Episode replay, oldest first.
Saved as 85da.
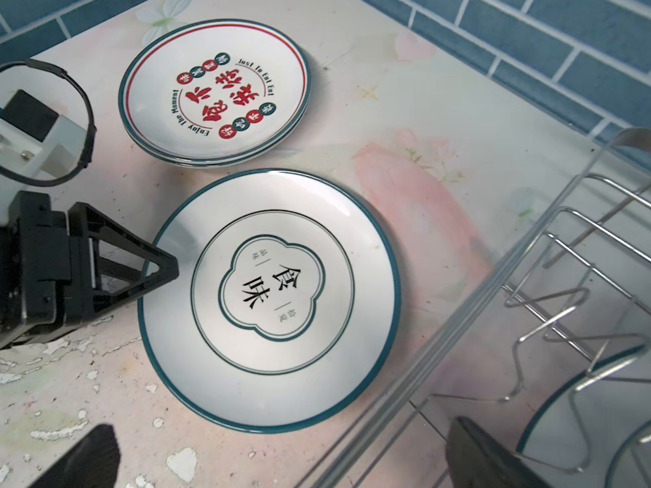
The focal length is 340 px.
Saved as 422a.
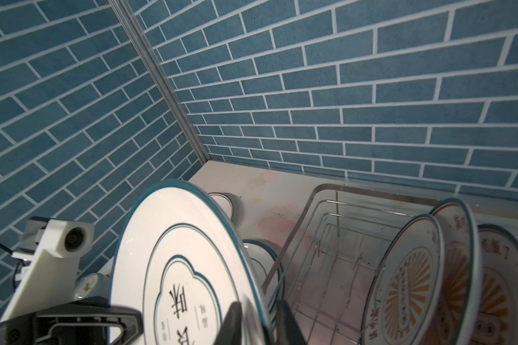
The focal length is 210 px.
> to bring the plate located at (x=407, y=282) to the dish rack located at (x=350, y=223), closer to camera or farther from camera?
farther
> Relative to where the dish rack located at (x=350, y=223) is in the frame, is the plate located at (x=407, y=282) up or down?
down
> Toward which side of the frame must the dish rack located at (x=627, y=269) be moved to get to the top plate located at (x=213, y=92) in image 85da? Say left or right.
left
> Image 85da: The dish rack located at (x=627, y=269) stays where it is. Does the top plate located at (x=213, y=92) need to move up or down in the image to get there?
down
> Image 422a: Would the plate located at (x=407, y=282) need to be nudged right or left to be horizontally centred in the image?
left
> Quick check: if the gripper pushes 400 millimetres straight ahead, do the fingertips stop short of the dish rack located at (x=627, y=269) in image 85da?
No
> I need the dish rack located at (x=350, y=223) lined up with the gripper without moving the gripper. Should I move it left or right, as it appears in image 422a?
left
